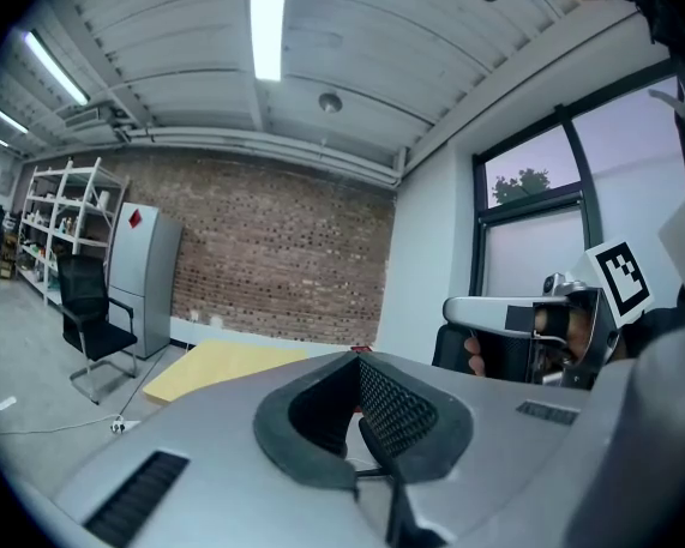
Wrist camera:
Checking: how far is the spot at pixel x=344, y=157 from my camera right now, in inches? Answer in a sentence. Seen from the camera, the spot at pixel x=344, y=157 lies at a depth of 68.9 inches.
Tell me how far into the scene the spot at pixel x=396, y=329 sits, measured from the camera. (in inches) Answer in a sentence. Measured from the camera, the spot at pixel x=396, y=329 is 75.1 inches away.
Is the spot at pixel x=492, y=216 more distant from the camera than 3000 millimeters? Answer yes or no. no
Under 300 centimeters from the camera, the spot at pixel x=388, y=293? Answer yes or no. yes
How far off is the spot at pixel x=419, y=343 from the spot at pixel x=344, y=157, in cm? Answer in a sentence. distance from the spot at pixel x=344, y=157 to the spot at pixel x=419, y=343 is roughly 202.8 centimeters
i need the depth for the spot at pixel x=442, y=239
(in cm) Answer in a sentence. The spot at pixel x=442, y=239 has a depth from the camera of 139.0 centimeters.
